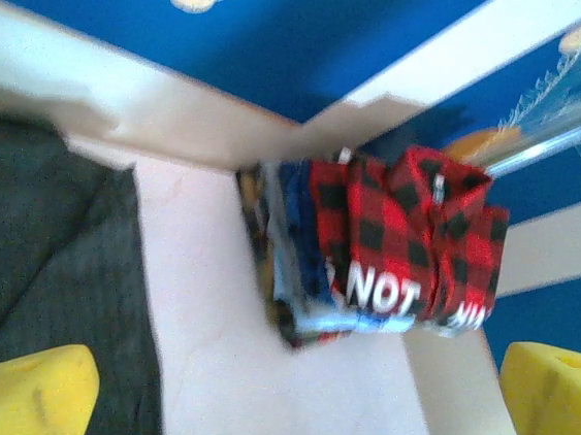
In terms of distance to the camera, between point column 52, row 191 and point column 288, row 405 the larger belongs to point column 288, row 405.
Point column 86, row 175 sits 39.9 centimeters from the camera.
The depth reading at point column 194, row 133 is 49.1 centimeters.
